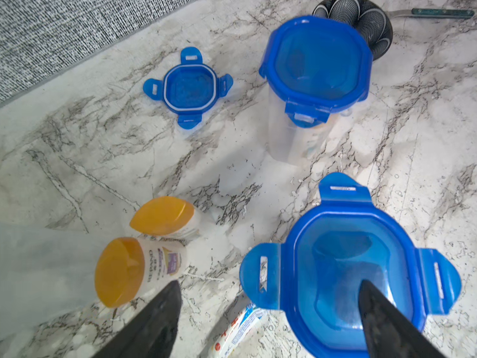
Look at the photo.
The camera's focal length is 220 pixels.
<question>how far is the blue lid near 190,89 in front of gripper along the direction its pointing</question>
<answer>10.4 in</answer>
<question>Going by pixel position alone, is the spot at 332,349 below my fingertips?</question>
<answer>yes</answer>
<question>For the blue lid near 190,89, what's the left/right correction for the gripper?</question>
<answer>left: 4.2 in</answer>
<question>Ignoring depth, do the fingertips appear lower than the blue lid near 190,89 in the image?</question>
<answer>yes</answer>
